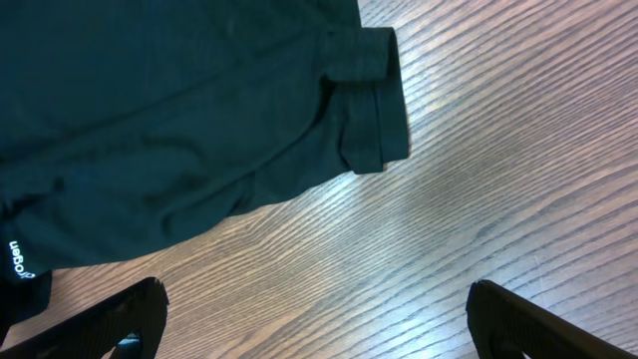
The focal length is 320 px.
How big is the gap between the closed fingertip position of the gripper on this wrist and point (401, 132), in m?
0.181

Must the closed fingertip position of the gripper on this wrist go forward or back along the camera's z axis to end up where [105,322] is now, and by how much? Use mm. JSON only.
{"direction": "back", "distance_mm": 26}

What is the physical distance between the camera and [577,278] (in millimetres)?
233

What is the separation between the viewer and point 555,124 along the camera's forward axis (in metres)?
0.223

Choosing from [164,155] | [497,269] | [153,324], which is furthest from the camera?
[164,155]

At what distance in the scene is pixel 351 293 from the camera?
280 mm

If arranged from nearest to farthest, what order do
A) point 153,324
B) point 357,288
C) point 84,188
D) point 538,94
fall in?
point 153,324, point 538,94, point 357,288, point 84,188

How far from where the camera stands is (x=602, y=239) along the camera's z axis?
0.739ft

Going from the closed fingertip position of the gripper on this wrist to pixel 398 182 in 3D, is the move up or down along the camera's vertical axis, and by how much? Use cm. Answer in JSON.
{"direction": "up", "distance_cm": 3.1}

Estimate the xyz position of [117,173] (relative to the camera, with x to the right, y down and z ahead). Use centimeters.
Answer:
(-20.1, -0.5, 32.5)

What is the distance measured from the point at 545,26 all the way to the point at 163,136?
1.043 feet

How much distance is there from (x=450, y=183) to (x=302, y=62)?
0.495 ft

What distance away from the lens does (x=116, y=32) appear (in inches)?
11.95

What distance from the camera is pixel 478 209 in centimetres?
24.4

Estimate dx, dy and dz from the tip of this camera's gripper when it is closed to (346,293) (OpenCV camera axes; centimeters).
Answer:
(2.7, 6.6, 18.7)

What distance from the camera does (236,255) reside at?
0.305 metres

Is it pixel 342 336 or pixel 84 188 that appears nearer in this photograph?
pixel 342 336

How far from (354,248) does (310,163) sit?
0.081 m

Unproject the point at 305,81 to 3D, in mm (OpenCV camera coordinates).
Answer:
(-9, -79, 263)

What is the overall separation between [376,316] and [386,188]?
4.41 inches

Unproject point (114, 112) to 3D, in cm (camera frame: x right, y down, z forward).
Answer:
(-19.9, -6.5, 31.7)

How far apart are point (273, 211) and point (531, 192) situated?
0.204 metres

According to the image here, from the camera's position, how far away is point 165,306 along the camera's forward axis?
0.311 feet

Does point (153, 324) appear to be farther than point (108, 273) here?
No

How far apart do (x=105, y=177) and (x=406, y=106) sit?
302mm

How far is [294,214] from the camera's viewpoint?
0.931 ft

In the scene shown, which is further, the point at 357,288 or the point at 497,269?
the point at 357,288
